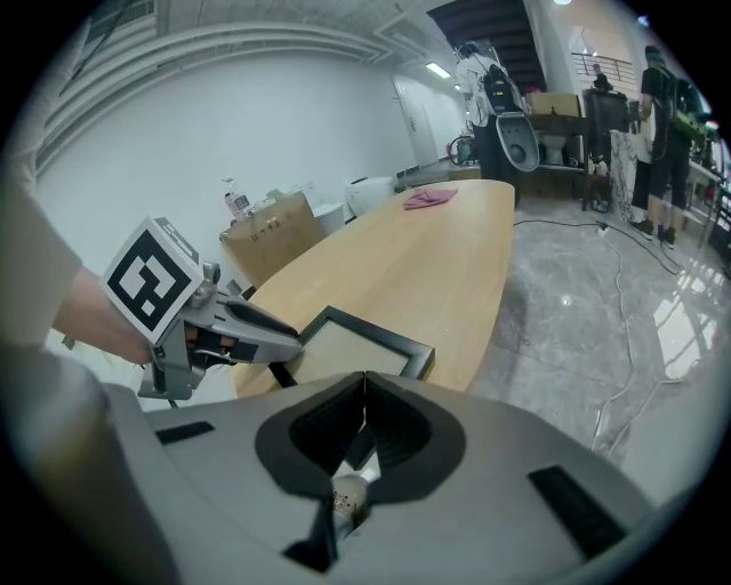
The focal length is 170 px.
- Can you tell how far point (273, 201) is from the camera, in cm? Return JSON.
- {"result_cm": 100.6}
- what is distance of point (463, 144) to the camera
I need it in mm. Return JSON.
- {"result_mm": 2067}
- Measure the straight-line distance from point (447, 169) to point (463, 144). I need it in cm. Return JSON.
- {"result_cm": 67.1}
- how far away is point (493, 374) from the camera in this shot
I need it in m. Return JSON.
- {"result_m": 0.440}
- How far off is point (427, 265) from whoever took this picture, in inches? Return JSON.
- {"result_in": 9.8}
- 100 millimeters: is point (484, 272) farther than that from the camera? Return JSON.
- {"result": true}
